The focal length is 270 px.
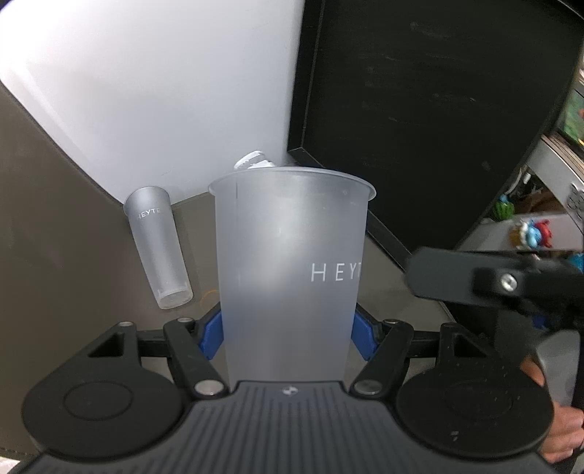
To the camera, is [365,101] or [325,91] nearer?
[365,101]

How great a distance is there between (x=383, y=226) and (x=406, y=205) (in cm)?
5.3

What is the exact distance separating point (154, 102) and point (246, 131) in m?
0.160

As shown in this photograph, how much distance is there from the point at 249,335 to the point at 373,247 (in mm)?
301

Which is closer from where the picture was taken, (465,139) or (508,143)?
(508,143)

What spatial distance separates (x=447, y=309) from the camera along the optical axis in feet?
1.047

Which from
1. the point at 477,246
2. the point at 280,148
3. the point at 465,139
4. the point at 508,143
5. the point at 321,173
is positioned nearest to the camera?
the point at 321,173

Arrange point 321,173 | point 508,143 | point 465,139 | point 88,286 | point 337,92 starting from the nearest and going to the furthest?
point 321,173, point 508,143, point 465,139, point 88,286, point 337,92

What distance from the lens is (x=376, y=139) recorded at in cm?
32.8

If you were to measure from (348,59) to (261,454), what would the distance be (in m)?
0.399

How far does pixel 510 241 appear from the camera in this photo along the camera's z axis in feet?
0.786

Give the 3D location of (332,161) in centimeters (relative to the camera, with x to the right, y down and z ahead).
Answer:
(6.8, -13.6, 41.1)

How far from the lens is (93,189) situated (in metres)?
0.331

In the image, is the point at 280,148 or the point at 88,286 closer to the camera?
the point at 88,286

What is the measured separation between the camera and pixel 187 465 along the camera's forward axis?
1.42 inches

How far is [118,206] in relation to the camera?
38.6cm

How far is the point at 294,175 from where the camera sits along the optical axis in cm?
9.2

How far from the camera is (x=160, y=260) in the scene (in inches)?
13.53

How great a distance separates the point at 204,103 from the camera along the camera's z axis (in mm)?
335

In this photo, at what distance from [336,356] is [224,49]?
364mm

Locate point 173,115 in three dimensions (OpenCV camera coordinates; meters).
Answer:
(-0.165, -0.187, 0.328)

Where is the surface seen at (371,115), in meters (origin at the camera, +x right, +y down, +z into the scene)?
(0.107, -0.174, 0.316)

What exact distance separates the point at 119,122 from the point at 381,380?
406 millimetres
